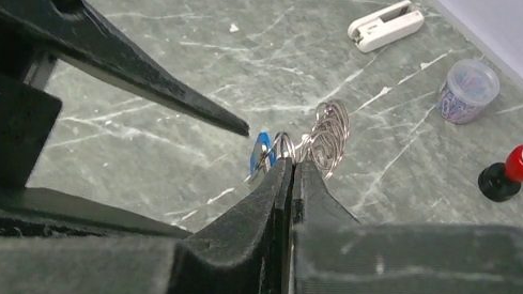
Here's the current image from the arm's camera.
1. The red-and-black knob seen at (501, 180) won't move. To reach it, does the white clip seen at (388, 25) go up or down in the image?
down
2. For the red-and-black knob seen at (501, 180) to end up at the white clip seen at (388, 25), does it shift right or left?
left
3. Does the white clip seen at (388, 25) measure narrower than 0.06m? Answer yes or no.
yes
